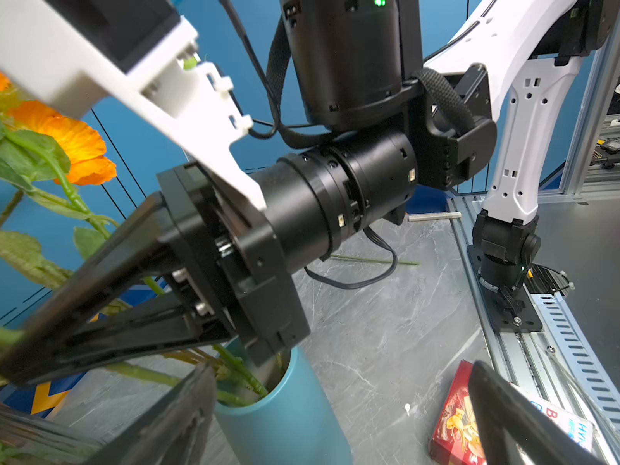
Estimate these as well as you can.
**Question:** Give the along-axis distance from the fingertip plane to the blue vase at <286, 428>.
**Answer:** 4.8 centimetres

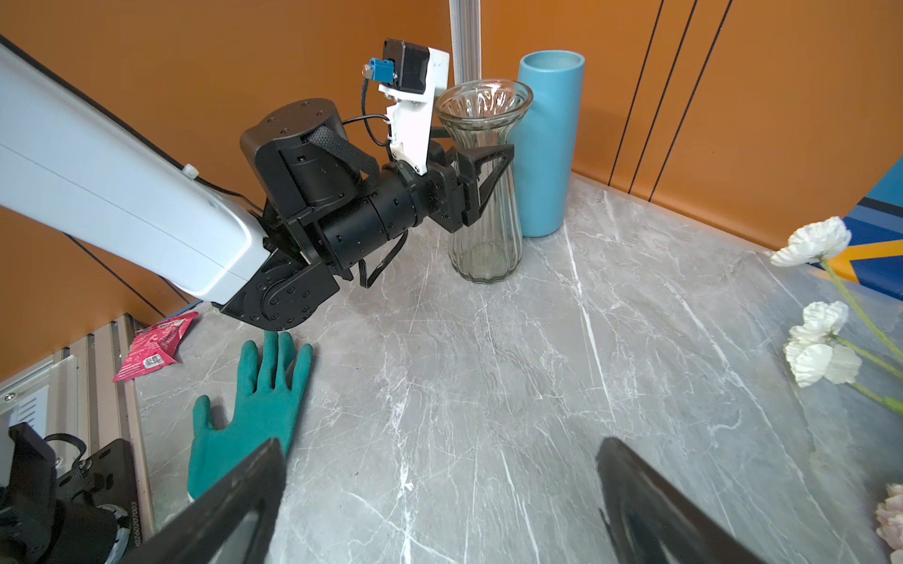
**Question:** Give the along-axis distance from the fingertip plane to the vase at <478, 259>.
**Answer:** 33.1 centimetres

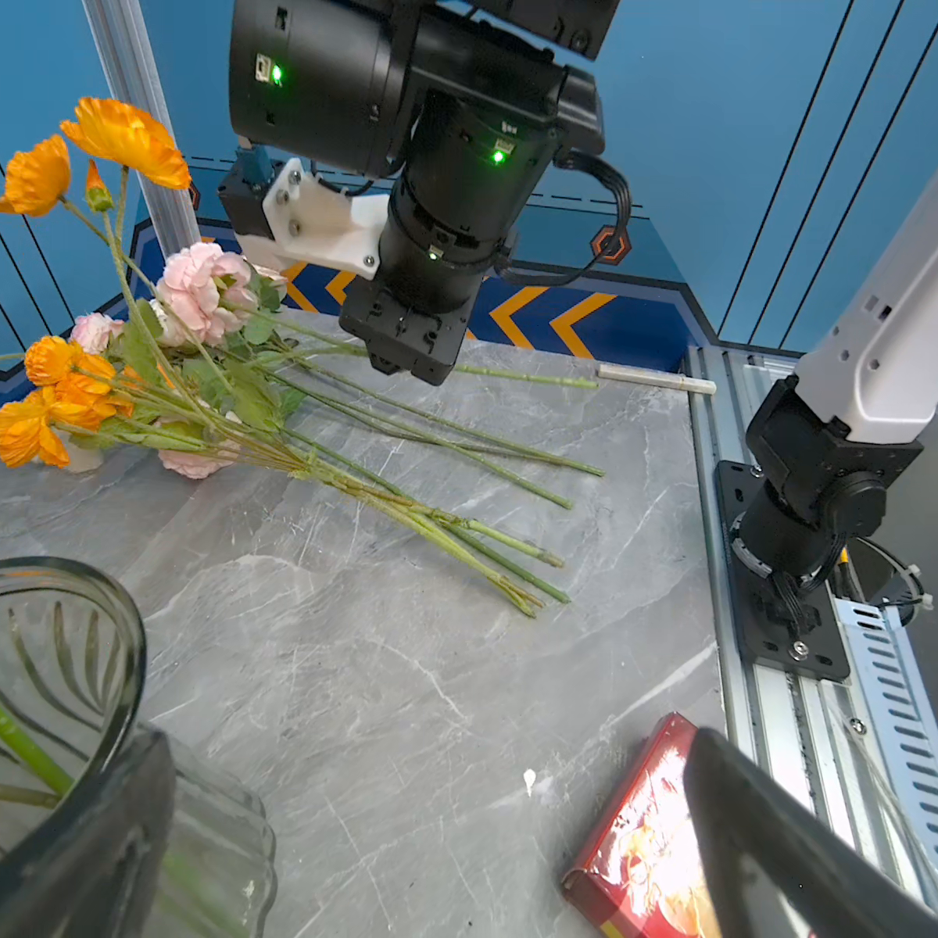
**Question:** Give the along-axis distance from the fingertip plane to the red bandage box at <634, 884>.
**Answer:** 7.8 centimetres

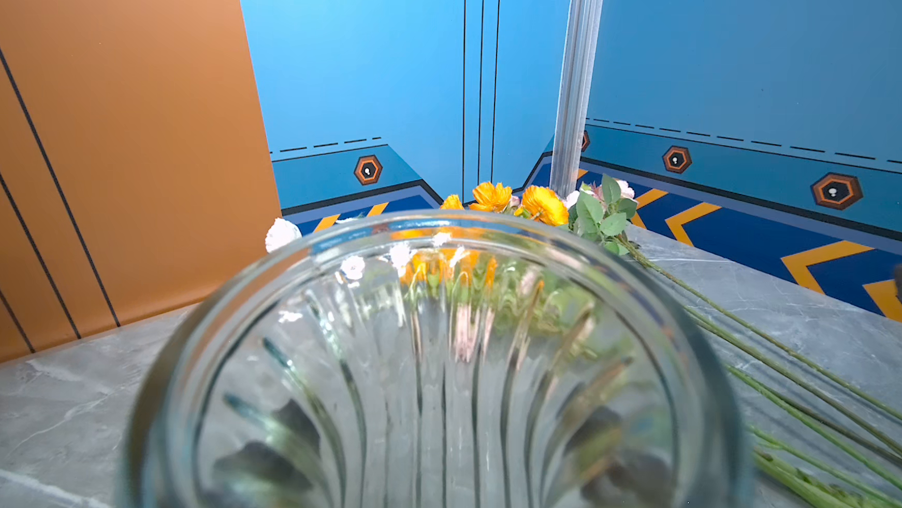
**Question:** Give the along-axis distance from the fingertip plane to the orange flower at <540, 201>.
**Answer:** 36.3 centimetres

